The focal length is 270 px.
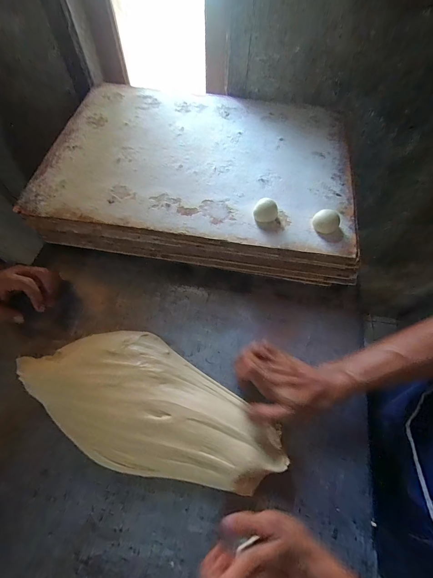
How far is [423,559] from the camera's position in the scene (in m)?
0.329

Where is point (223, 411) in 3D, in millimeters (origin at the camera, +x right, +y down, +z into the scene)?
(10, 176, 390)

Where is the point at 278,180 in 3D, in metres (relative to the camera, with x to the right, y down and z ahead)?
(0.119, -0.210, 0.523)

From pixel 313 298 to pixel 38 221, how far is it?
0.525m

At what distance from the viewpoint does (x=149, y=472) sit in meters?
0.361

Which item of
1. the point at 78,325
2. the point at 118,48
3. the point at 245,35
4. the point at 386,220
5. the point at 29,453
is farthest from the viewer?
the point at 386,220

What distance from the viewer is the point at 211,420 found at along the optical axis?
1.239 ft

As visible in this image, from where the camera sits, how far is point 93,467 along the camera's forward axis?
14.76 inches

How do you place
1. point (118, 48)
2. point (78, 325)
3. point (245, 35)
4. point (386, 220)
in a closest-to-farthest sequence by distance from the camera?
1. point (78, 325)
2. point (245, 35)
3. point (118, 48)
4. point (386, 220)

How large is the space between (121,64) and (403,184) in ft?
2.799

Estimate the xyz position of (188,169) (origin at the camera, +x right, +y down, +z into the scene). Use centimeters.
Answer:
(-5.7, -23.9, 54.0)

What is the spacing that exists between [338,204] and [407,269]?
0.894 metres

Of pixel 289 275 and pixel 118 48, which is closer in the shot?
pixel 289 275

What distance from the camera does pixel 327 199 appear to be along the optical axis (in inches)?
19.75

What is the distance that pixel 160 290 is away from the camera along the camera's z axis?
19.65 inches

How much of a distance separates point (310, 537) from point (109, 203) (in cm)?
56.4

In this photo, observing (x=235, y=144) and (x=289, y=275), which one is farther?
(x=235, y=144)

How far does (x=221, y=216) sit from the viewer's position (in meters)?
0.482

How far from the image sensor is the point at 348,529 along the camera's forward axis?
34.6cm

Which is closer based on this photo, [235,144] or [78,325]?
[78,325]

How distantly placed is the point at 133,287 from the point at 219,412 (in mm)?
263

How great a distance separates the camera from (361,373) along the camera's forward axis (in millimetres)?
362

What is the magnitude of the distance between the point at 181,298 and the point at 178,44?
2.617 ft
